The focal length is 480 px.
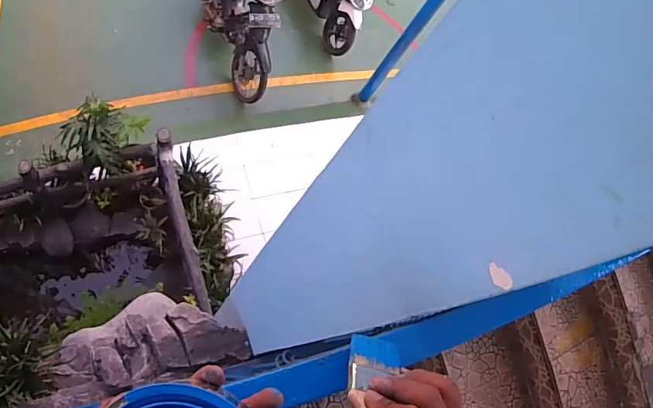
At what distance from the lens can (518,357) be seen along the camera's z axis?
4.962 feet

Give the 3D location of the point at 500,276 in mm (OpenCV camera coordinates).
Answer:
(131, 53, 338)

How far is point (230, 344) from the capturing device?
4.524ft

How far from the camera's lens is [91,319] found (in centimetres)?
245.1

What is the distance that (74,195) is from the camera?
354.8 centimetres

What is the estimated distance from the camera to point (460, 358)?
1471mm

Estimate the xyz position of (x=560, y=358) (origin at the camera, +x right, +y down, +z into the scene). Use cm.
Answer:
(79.3, 51.3, 141.1)

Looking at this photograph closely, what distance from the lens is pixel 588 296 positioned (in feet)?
4.941

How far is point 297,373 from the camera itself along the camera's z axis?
41.6cm

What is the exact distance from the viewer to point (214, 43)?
16.571ft

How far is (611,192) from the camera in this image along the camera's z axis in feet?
0.772

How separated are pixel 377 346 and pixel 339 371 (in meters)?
0.045

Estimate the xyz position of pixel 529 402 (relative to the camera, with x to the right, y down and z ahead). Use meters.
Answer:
(0.722, 0.695, 1.471)
